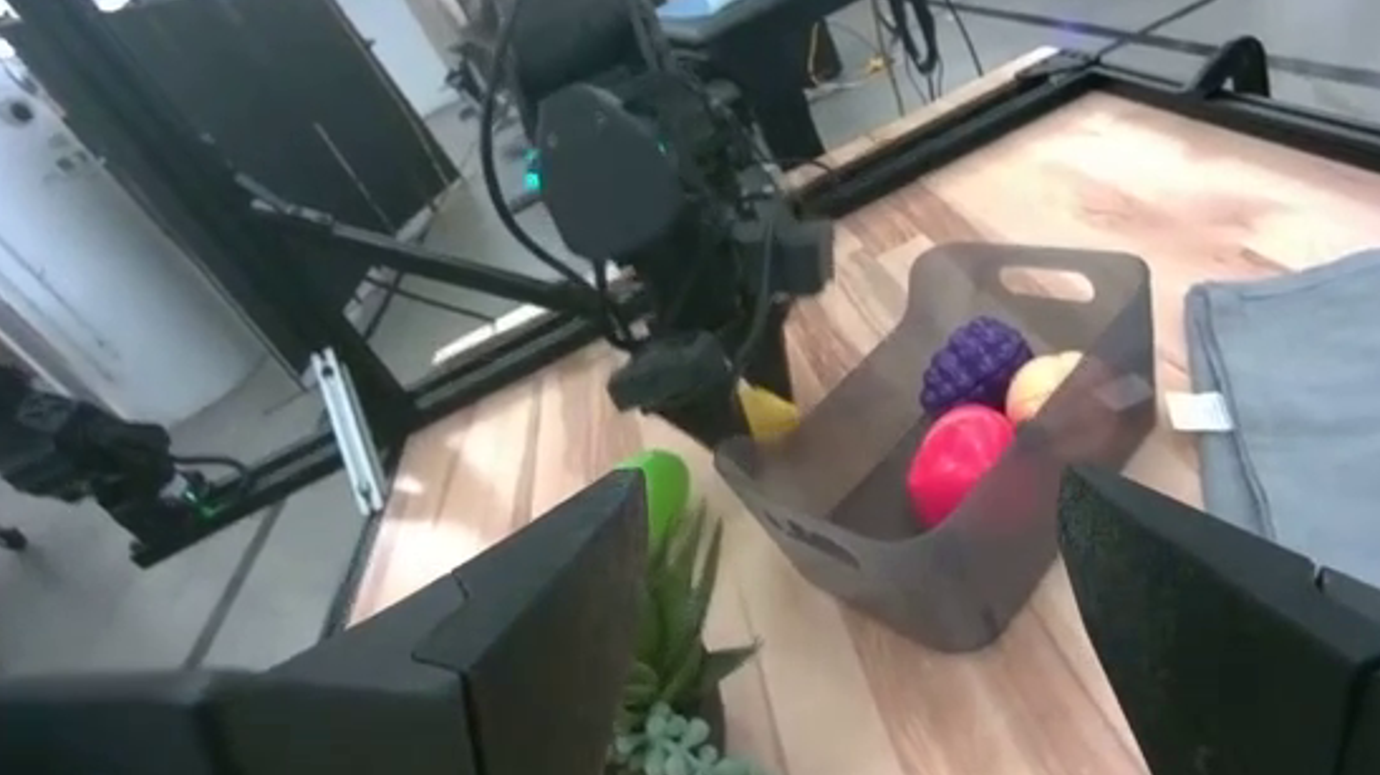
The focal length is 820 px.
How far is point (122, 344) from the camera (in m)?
3.623
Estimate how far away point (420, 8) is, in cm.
455.3
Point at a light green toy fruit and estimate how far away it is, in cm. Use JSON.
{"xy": [664, 468], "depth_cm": 48.0}
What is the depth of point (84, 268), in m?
3.505
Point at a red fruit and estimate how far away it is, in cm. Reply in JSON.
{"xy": [962, 448], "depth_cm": 37.1}
